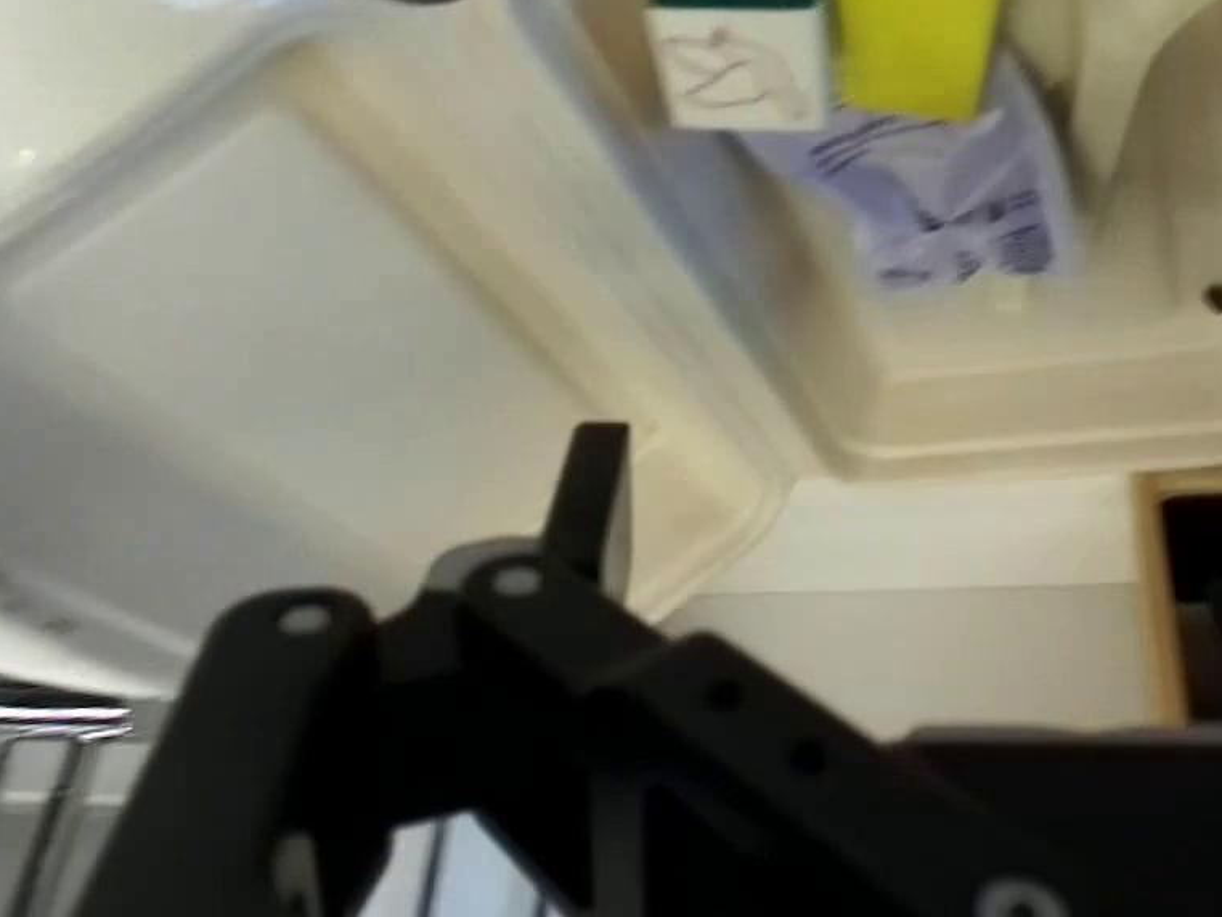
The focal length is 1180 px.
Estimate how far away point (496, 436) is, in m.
0.356
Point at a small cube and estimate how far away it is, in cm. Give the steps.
Pixel: (737, 4)
Edges: (646, 15), (827, 15)
Span in the image = 827 - 646 = 181 px
Real span ~ 3.2 cm
Depth = focal length * real span / span in the image = 1180 * 3.2 / 181 = 20.9 cm
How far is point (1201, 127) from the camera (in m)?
0.258
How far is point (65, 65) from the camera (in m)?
0.277
